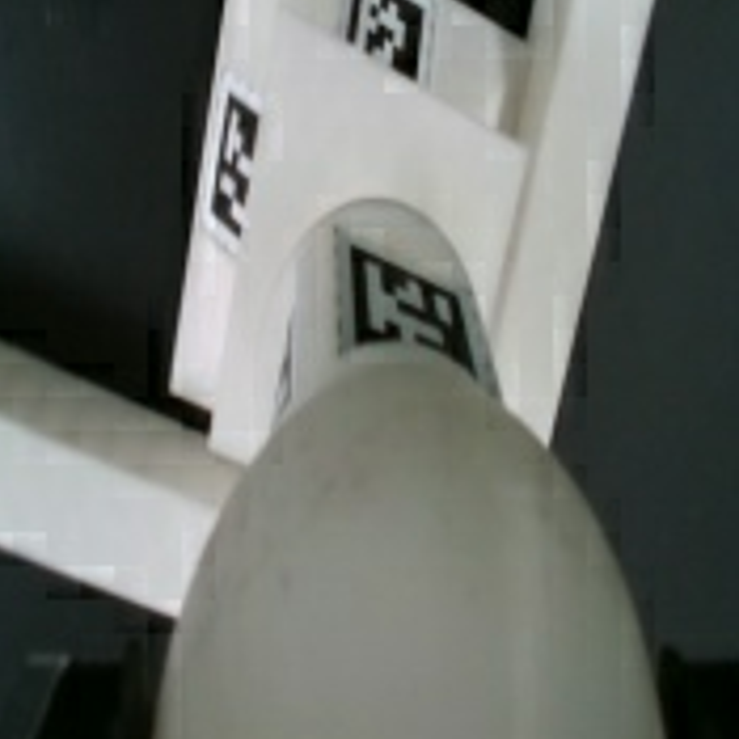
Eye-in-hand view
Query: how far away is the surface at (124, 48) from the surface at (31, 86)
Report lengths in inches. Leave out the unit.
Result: 1.1
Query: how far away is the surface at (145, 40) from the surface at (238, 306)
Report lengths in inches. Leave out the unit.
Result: 2.9
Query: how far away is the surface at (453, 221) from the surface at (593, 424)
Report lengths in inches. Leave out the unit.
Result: 4.0
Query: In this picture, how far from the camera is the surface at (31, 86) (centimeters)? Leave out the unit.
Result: 18.7
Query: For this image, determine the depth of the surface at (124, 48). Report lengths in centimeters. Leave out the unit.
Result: 18.8
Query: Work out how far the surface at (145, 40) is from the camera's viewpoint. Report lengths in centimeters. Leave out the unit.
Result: 18.8
